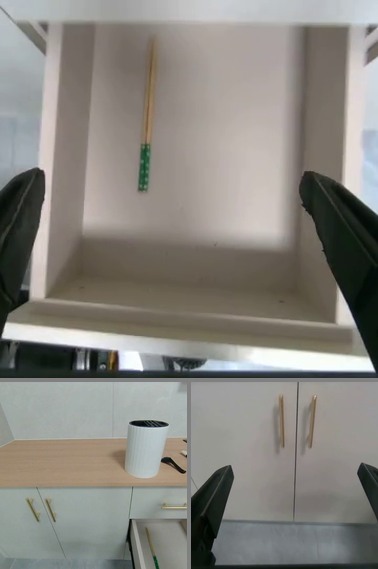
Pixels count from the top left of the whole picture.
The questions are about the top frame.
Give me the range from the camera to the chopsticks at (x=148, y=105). 0.532 m
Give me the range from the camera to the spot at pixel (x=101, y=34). 0.511 m
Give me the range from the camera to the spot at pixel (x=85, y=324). 0.342 m
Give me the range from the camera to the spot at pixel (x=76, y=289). 0.415 m
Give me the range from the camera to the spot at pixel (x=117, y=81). 0.521 m
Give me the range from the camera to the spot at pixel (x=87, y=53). 0.484 m
